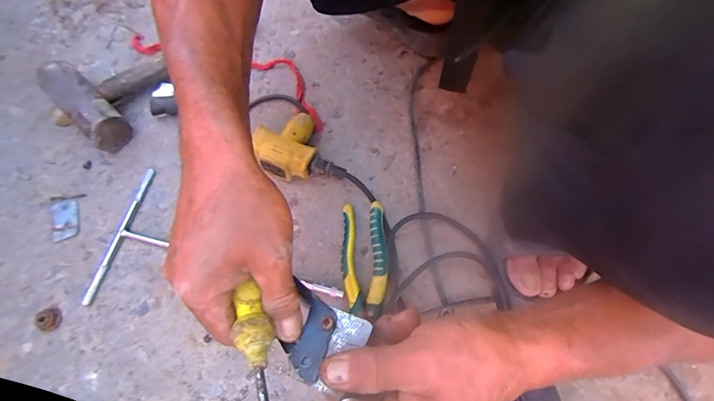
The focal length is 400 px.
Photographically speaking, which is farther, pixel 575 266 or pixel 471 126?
pixel 471 126

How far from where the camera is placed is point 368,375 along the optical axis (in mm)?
228

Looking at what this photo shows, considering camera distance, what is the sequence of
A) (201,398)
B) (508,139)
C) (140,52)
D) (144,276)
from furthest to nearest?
(140,52), (508,139), (144,276), (201,398)

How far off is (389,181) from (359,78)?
17.6cm

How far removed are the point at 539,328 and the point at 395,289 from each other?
21.3 cm

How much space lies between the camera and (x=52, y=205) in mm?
517

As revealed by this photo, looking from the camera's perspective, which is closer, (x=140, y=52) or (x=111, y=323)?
(x=111, y=323)

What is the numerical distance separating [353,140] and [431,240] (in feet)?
0.559

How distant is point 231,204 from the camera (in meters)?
0.232

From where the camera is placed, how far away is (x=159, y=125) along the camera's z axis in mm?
562

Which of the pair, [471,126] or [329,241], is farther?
[471,126]

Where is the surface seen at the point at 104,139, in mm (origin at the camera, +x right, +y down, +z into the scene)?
(-329, -80, 516)

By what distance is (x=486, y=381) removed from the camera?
0.715 feet

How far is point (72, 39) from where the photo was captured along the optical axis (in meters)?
0.641

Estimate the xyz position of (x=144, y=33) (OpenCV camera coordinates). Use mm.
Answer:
(-341, -269, 638)

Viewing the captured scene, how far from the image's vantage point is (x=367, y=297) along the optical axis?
450 mm

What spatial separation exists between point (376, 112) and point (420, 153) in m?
0.087

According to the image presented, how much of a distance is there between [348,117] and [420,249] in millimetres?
210

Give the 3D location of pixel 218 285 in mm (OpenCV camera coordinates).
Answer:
(-82, 50, 234)

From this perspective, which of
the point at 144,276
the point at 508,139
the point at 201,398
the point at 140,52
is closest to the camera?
the point at 201,398

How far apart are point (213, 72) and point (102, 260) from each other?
35.4 cm

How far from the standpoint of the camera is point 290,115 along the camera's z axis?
56.2cm

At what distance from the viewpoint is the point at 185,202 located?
241 mm
